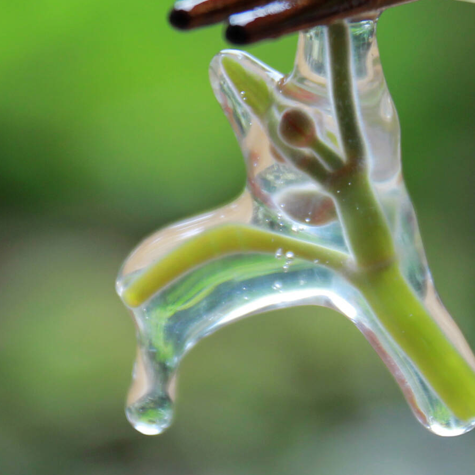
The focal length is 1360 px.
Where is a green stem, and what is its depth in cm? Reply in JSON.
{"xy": [385, 259], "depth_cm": 10.7}
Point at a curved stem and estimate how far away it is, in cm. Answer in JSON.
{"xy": [219, 250], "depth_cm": 11.2}
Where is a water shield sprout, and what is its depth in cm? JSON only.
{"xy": [324, 124], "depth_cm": 10.6}
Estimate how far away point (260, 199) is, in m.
0.111
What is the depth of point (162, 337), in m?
0.115
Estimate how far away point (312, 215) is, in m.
0.108
